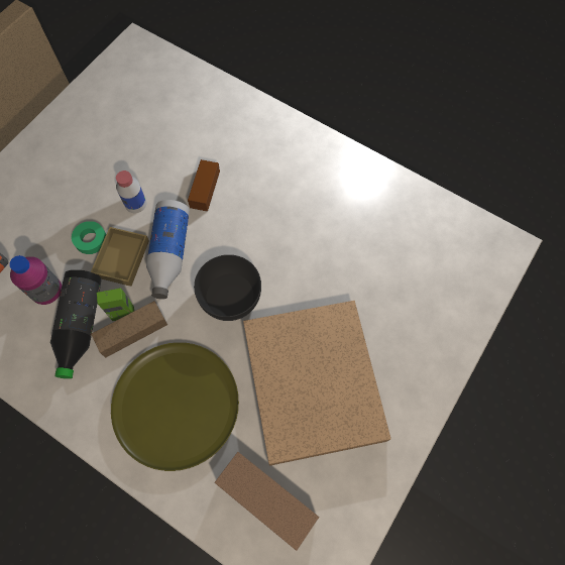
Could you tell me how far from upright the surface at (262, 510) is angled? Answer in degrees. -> 90°
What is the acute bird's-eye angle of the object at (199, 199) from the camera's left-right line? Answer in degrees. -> 78°
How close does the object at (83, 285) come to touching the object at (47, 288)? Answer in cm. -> 1.6 cm
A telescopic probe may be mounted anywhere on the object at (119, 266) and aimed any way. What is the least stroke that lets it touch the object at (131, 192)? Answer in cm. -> 5.2 cm
